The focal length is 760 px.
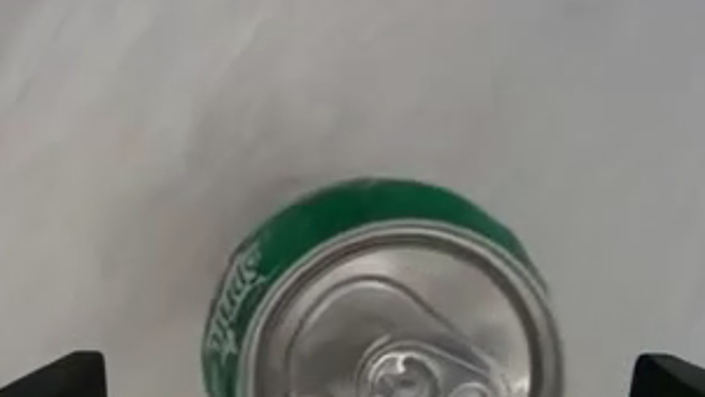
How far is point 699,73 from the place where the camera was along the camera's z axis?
263mm

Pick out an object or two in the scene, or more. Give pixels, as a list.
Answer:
- green Sprite can [386, 388]

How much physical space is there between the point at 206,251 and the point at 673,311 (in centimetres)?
16.0

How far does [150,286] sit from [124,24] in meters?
0.082

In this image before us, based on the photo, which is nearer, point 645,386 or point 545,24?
point 645,386

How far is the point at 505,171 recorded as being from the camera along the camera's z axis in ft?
0.833

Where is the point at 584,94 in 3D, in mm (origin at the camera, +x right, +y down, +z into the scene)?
(74, -33, 257)

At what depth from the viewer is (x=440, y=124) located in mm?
249

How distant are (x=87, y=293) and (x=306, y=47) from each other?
10.4 centimetres

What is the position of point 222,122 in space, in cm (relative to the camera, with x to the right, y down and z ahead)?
(-4.1, -2.4, 23.8)

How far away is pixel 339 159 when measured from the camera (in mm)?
245

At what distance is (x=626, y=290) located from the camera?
26.4cm

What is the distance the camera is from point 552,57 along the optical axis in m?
0.254

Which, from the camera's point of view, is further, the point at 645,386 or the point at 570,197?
the point at 570,197

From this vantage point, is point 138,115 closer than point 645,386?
No

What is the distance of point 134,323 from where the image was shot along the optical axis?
0.776 ft

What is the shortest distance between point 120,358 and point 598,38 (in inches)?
7.31

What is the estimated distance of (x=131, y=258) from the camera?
0.235 metres
